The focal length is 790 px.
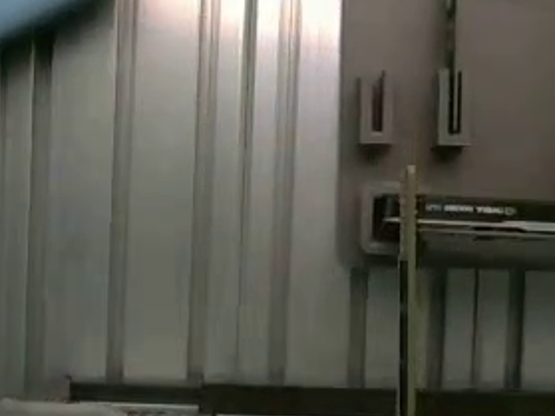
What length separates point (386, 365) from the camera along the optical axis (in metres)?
0.389

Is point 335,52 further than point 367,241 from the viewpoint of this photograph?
Yes

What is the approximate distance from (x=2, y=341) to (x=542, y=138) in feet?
0.928

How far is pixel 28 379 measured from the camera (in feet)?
1.296

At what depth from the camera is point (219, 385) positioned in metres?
0.381

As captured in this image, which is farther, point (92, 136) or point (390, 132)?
point (92, 136)

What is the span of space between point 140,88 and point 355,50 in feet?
0.350

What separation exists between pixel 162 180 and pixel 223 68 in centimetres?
6.2

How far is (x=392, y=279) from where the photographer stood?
1.281 ft

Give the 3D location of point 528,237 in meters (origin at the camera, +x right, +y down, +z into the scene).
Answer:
(0.101, 0.012, 0.306)

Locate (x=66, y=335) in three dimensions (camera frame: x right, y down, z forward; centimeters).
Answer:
(-10.2, 6.2, 39.4)

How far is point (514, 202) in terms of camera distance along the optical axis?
0.308 m

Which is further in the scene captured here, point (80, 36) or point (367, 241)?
point (80, 36)

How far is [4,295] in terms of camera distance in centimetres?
39.6

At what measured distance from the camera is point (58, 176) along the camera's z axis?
1.297 feet

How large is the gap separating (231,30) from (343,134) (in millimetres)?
75

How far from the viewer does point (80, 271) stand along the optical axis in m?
0.394
